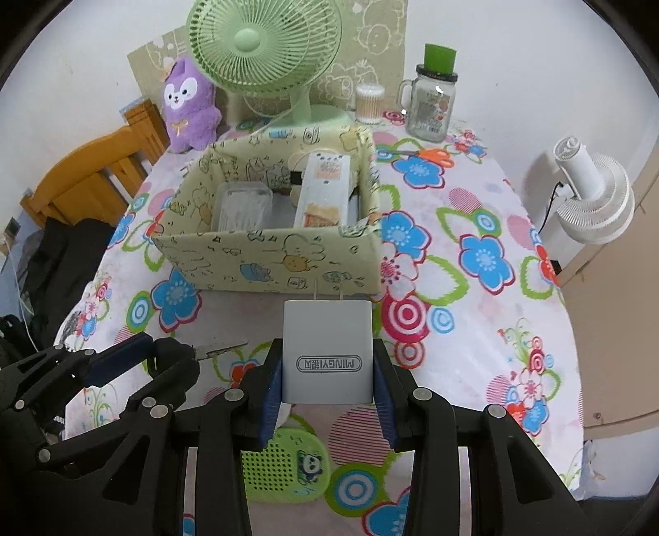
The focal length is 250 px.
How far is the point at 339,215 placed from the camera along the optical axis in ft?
0.67

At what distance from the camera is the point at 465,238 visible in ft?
0.91

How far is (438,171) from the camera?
34.3 cm

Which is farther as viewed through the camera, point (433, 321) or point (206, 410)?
point (433, 321)

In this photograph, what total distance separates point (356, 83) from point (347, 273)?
458mm

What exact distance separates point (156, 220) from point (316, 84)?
412mm

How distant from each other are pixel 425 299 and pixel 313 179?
0.16 m

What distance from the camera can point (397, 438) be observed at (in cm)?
6.3

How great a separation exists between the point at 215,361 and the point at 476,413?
9.08 inches

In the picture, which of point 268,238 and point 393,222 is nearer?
point 268,238

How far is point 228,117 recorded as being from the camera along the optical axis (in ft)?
1.52

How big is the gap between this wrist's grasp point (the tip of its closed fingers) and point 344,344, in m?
0.03

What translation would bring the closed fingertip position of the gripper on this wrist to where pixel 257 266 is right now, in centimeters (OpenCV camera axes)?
(-5.8, -5.0, 7.2)

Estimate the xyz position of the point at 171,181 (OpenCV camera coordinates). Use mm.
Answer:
(-295, -189, 385)

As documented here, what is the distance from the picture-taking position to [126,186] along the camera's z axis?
553 millimetres

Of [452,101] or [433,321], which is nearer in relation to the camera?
[433,321]

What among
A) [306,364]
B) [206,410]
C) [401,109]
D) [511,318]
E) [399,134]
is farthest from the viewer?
[401,109]

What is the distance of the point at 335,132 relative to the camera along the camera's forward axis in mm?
239

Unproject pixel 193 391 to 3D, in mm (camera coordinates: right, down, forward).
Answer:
(-135, 110, 212)

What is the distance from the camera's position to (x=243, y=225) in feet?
0.79

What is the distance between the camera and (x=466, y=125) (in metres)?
0.43

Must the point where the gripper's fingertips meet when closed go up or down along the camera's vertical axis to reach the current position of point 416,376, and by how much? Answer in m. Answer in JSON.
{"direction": "down", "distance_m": 0.049}

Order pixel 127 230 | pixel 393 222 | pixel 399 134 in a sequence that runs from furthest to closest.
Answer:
pixel 399 134, pixel 127 230, pixel 393 222

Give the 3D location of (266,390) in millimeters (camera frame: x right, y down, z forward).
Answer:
(-21, 38, 80)

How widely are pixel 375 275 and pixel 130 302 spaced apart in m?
0.31

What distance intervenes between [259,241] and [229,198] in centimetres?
11.4

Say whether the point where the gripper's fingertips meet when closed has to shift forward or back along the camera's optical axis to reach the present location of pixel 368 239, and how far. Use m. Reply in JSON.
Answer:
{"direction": "forward", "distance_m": 0.039}
